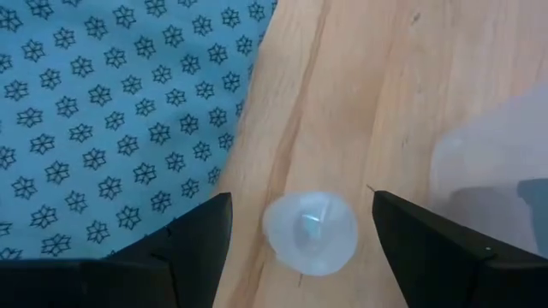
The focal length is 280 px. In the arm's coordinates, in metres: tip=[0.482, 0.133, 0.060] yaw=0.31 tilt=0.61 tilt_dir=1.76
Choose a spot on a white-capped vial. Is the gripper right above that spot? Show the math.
White-capped vial: pixel (309, 231)
Going straight down, the gripper lands at: (284, 210)
Error right in the image ≈ 0.016 m
Error up in the image ≈ -0.012 m
Image right, in the arm's axes = (cos(yaw), sin(yaw)) = (cos(0.31), sin(0.31)) = (0.952, 0.305)
Image up, in the arm's axes = (-sin(yaw), cos(yaw)) = (-0.305, 0.952)
Move = error right × image right + error up × image up = 0.016 × (0.952, 0.305) + (-0.012) × (-0.305, 0.952) = (0.019, -0.007) m
Goal = tip + move = (0.482, 0.133) + (0.019, -0.007) = (0.501, 0.126) m
Length of the move = √(0.019² + (-0.007)²) = 0.02025 m
Lined up (within 0.02 m)? 0.02025 ≥ 0.02, so no
